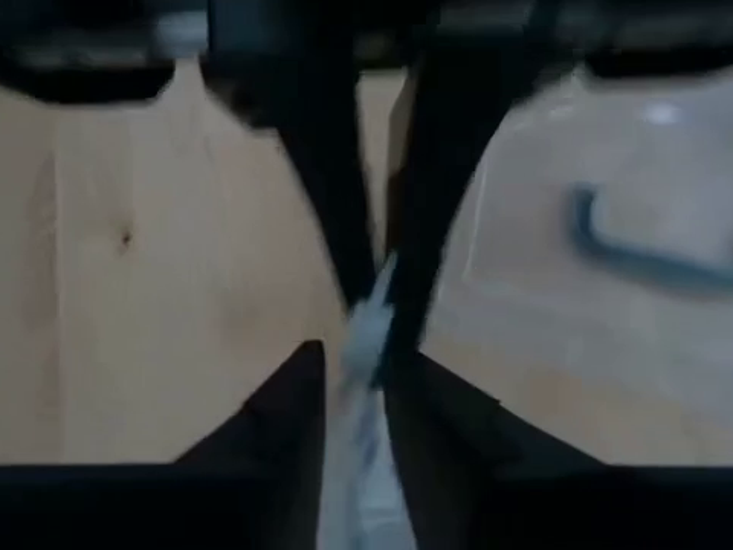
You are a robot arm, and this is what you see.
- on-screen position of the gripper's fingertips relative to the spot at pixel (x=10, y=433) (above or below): above
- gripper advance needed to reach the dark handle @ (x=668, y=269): 0.146 meters
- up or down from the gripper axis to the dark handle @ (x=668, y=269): down
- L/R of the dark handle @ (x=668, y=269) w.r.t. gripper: right
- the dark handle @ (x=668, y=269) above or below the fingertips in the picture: above
